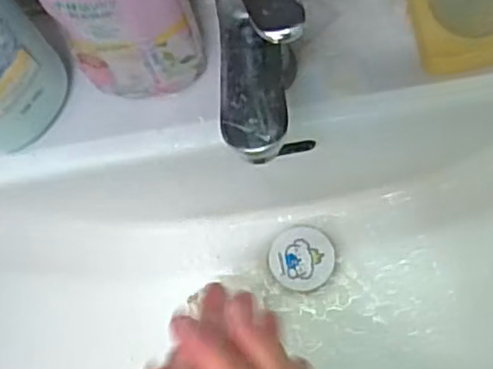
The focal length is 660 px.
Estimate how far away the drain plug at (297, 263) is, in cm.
63.7
